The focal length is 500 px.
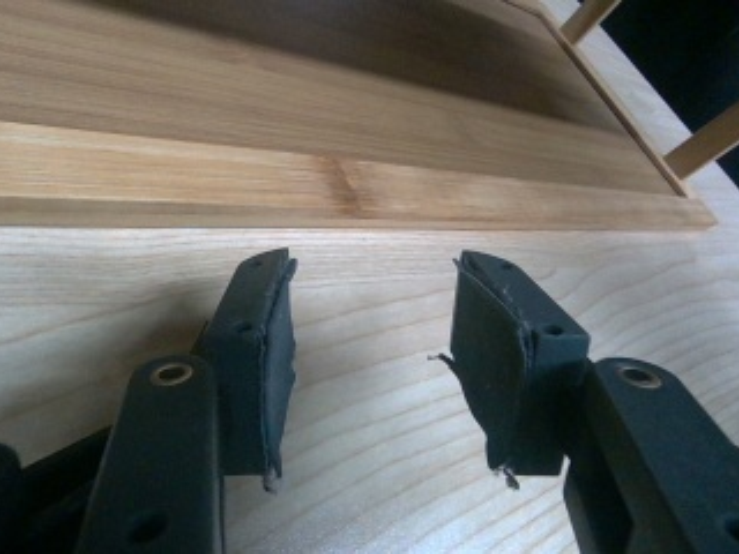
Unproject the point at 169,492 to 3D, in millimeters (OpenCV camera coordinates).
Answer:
(-21, 22, 50)

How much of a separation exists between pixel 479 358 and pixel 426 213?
3.13 inches

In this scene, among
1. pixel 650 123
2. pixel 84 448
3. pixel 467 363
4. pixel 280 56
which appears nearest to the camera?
pixel 84 448

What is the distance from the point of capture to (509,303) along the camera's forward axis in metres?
0.084

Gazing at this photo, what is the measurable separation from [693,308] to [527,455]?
0.233 m

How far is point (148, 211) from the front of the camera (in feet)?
0.358

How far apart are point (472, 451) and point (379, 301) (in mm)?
47

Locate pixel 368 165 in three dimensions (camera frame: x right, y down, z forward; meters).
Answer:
(-0.001, -0.035, 0.159)

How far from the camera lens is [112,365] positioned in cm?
9.3

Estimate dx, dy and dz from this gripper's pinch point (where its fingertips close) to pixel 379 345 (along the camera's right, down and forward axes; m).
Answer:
(0.002, 0.012, 0.022)

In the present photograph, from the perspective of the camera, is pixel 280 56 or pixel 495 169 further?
pixel 495 169

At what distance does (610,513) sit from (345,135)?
140 mm

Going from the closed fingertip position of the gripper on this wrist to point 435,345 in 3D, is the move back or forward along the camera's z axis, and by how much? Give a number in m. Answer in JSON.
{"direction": "forward", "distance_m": 0.034}

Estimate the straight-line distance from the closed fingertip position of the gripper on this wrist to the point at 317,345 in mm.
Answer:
20

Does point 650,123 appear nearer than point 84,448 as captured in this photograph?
No

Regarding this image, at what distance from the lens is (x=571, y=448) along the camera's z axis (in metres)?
0.077

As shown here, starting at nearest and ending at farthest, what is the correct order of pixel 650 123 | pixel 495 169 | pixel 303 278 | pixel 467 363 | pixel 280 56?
pixel 467 363 < pixel 303 278 < pixel 280 56 < pixel 495 169 < pixel 650 123

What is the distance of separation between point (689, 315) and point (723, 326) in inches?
1.33

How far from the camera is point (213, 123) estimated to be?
0.140 meters

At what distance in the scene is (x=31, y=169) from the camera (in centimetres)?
9.4

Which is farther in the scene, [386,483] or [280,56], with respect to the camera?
[280,56]

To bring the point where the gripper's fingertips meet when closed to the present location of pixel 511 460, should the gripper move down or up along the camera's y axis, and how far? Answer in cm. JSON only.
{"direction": "down", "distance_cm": 2.3}

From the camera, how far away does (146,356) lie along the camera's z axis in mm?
98

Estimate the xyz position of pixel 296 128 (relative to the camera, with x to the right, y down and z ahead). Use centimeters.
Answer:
(-2.4, -4.9, 16.1)

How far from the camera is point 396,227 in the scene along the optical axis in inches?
6.43

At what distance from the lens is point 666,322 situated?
240 mm
